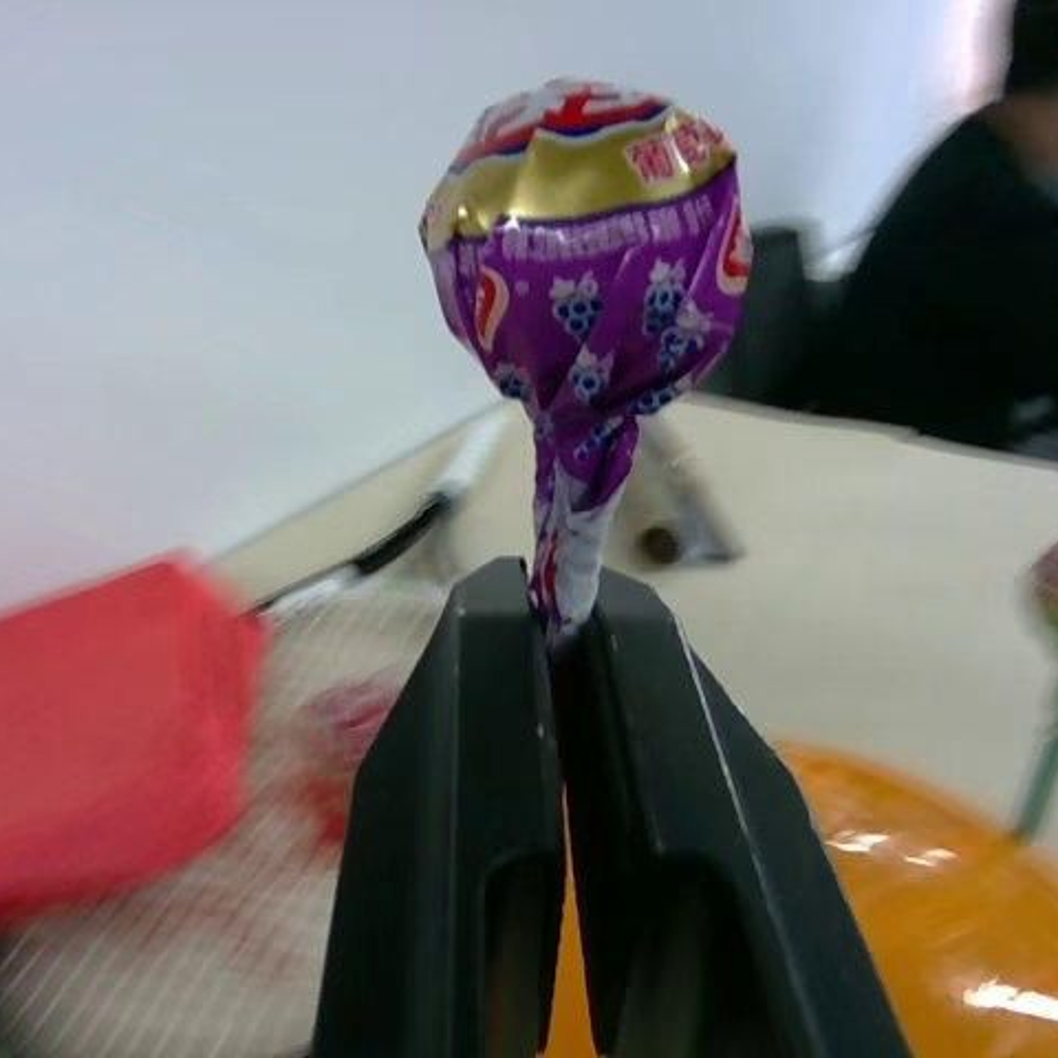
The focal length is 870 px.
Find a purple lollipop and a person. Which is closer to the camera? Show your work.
Purple lollipop: at (585, 245), depth ≈ 7.0 cm
Person: at (1037, 245), depth ≈ 90.9 cm
Depths: 7.0 < 90.9
Closer: purple lollipop
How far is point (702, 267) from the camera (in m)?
0.07
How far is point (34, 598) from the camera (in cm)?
57.7
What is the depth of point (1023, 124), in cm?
93.3
